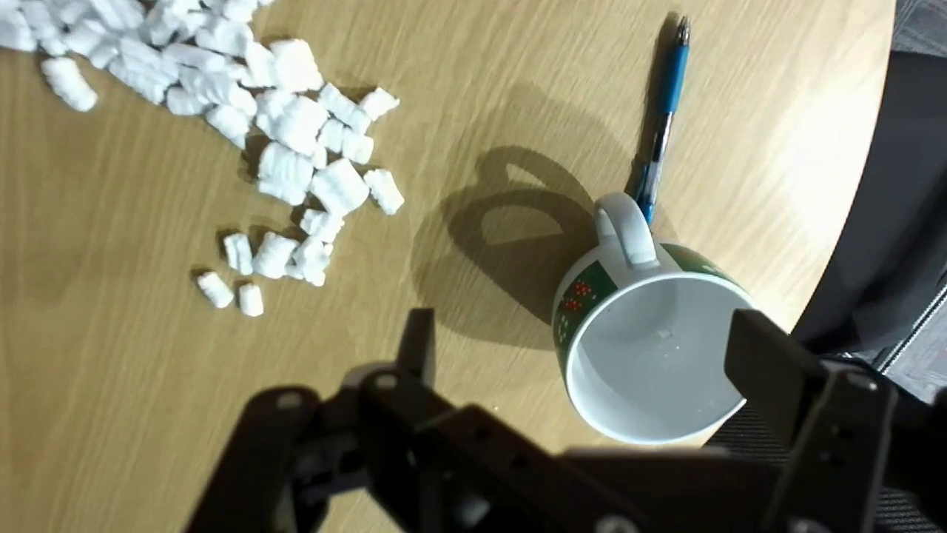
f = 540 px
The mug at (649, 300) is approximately 0.140 m in width.
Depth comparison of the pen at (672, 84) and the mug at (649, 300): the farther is the mug.
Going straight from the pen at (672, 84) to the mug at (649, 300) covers 0.149 m.
